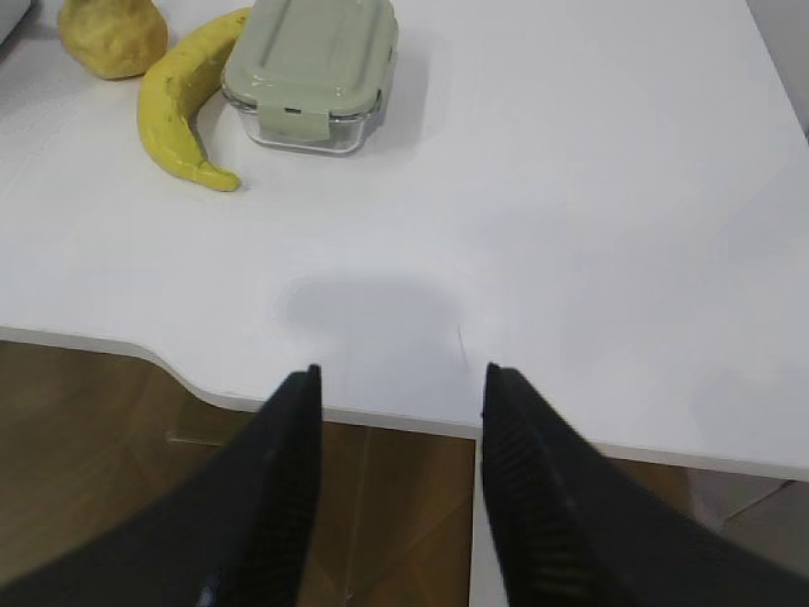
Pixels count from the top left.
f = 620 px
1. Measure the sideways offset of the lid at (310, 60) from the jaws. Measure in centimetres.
5.0 cm left.
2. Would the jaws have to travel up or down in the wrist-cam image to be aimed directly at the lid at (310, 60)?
Up.
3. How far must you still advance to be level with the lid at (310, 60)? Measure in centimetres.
Roughly 30.8 cm.
